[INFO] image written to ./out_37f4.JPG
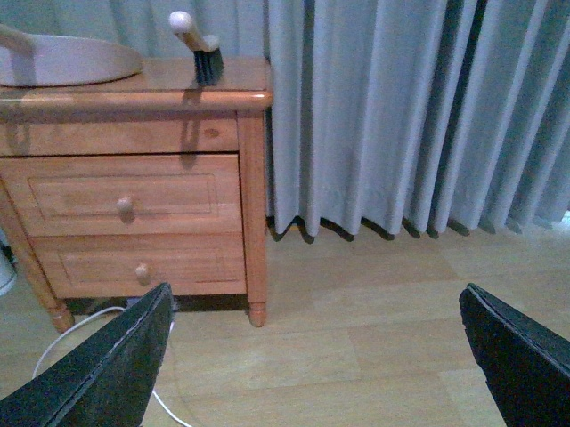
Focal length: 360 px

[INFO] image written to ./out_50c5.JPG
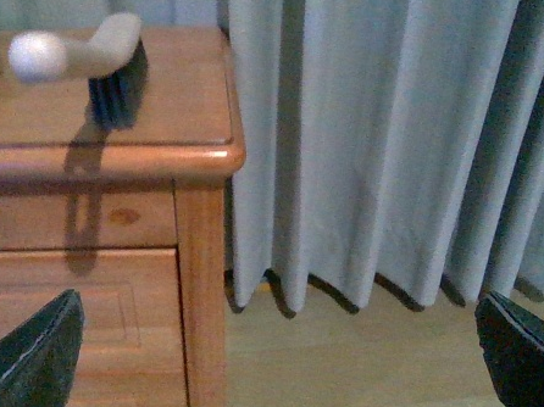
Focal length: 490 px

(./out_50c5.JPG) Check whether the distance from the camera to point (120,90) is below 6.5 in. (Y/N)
N

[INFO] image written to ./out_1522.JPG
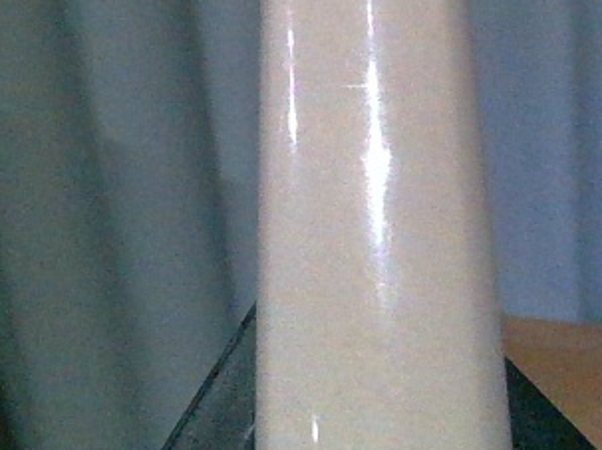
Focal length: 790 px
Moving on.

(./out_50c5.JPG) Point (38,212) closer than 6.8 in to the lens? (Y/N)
N

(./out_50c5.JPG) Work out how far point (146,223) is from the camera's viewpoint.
14.8 in

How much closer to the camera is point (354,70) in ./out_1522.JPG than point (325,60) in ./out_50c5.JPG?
23.5 in

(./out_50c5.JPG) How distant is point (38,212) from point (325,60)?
17.9 in

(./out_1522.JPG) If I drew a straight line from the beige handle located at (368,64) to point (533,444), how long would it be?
1.6 in

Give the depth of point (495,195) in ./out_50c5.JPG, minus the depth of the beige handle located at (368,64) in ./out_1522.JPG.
28.5 in

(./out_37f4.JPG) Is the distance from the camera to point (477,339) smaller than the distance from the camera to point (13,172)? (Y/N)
Y

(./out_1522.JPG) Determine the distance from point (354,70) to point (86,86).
26.4 in

